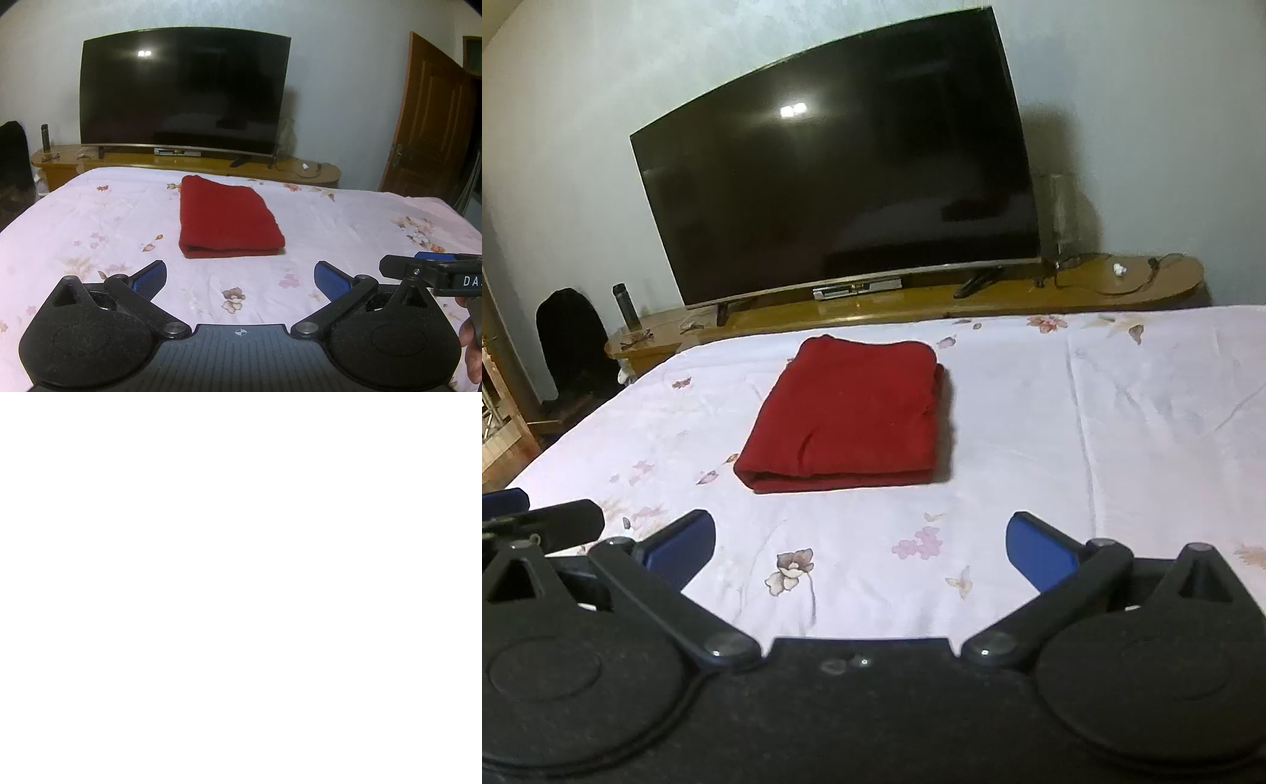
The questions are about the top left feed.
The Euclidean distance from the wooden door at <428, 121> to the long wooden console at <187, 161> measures 1819 millimeters.
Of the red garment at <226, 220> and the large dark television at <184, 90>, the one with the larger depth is the large dark television.
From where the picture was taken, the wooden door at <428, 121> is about 1233 millimeters away.
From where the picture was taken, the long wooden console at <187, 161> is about 1212 millimeters away.
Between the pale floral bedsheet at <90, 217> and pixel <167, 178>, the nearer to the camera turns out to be the pale floral bedsheet at <90, 217>.
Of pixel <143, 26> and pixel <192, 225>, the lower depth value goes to pixel <192, 225>.
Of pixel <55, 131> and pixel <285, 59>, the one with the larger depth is pixel <55, 131>.
